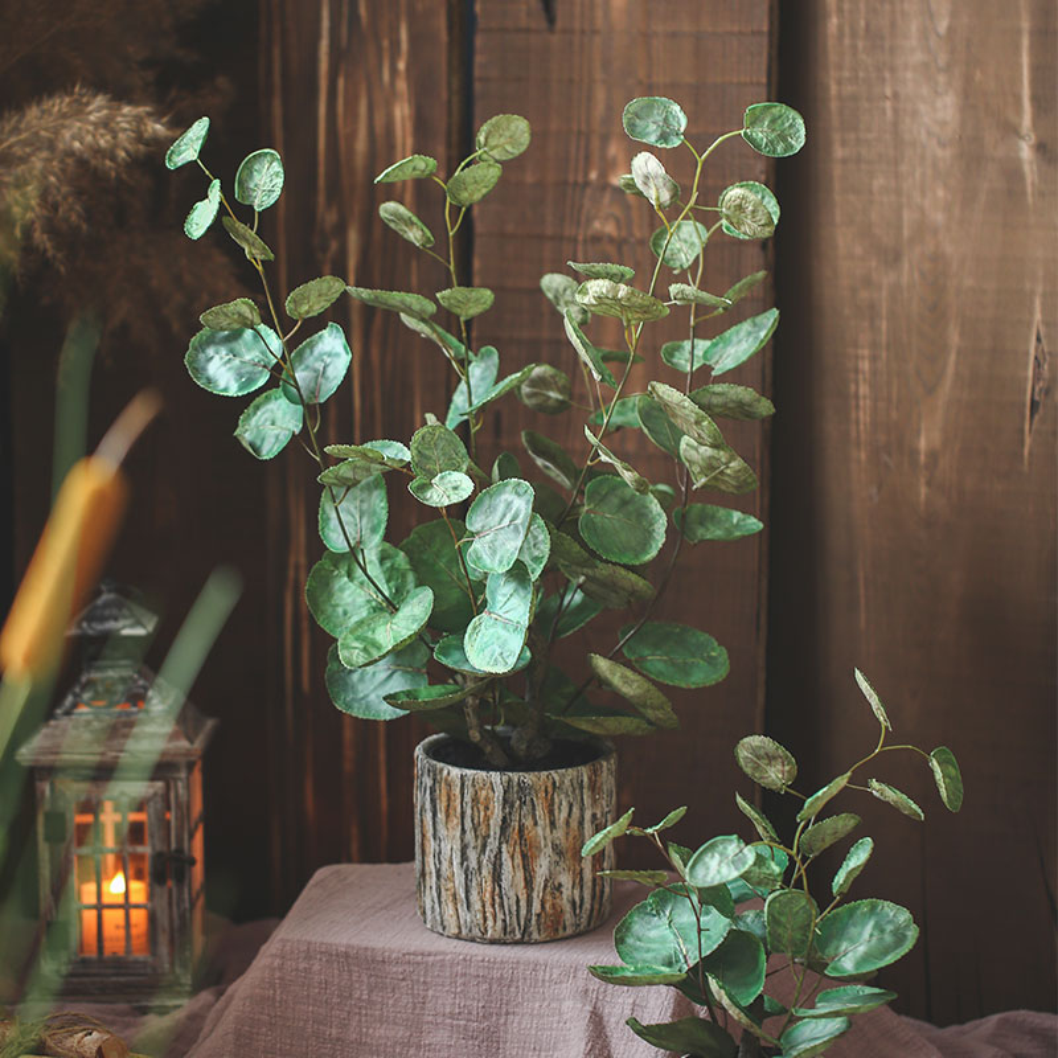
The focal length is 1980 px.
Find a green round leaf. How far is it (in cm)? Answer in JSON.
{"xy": [442, 571], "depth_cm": 128.0}
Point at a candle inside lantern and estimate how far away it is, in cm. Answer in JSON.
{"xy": [115, 917], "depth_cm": 141.8}
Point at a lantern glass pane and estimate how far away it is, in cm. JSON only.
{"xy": [114, 880], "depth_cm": 141.1}
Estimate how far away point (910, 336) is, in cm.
145.2
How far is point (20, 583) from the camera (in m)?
1.577
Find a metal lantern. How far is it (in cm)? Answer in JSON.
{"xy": [122, 819], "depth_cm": 140.1}
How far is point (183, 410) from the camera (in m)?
1.578
